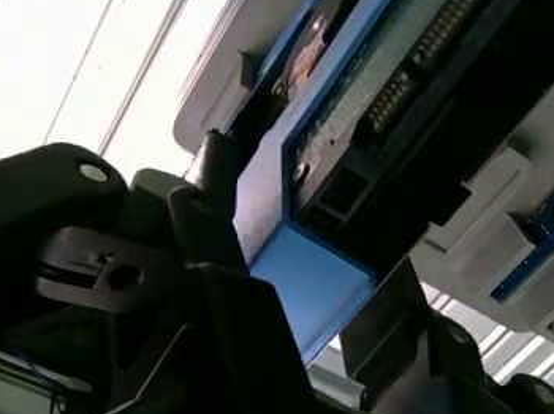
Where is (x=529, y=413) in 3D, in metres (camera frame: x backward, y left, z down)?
(-0.116, -0.047, 0.039)

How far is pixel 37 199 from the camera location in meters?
0.096

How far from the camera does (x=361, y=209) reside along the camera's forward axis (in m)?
0.115

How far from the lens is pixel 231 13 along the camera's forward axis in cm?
24.8

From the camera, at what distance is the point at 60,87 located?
0.852ft

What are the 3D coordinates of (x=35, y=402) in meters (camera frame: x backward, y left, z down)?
(-1.245, 0.499, 0.404)

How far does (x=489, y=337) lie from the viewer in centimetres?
32.9

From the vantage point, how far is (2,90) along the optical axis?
259 mm

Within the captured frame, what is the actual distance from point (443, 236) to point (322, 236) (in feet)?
0.569

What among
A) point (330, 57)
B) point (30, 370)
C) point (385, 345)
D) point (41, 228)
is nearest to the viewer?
point (41, 228)

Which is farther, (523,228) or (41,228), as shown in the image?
(523,228)

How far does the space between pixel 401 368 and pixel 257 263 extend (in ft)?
0.114

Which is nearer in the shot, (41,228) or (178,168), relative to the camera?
(41,228)

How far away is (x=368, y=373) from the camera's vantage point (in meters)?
0.128

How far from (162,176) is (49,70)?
156 mm

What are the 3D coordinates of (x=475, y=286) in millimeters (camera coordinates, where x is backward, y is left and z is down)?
(-283, -89, 36)

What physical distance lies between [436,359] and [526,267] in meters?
0.174

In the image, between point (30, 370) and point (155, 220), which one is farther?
point (30, 370)

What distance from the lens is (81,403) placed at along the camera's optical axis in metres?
1.108

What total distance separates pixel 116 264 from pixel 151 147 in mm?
177

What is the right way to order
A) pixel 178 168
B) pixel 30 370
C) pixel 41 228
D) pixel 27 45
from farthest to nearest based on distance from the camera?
pixel 30 370, pixel 178 168, pixel 27 45, pixel 41 228

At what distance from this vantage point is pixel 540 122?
0.868 feet

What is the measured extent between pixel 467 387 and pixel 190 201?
0.194 ft
